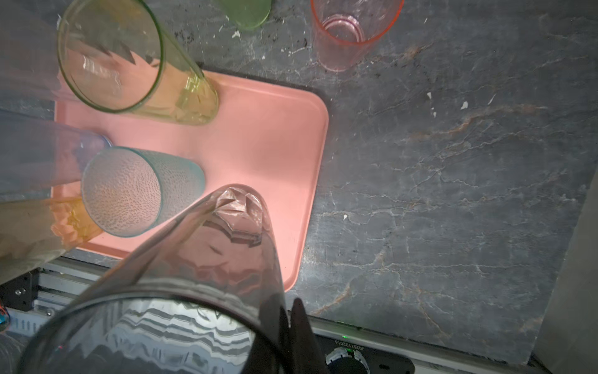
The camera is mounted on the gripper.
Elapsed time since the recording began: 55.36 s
<question>Relative to the camera, is pixel x=338, y=97 nearer than pixel x=135, y=105?</question>
<answer>No</answer>
<question>Camera-to-pixel x=230, y=150 range?</question>
<answer>~29.7 centimeters</answer>
<question>Tell me the distance between the camera and the salmon-pink tray near x=265, y=129.</question>
<answer>~29.1 centimeters</answer>
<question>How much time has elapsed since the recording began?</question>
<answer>55.36 s</answer>
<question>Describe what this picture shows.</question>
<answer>Seen from above, several colored translucent cups stand on and around a pink tray on a dark grey surface, with a clear cup close to the camera.</answer>
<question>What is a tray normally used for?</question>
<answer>A tray is normally used for holding or carrying items such as cups and dishes.</answer>
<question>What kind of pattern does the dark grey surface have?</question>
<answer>Marble-like veins</answer>
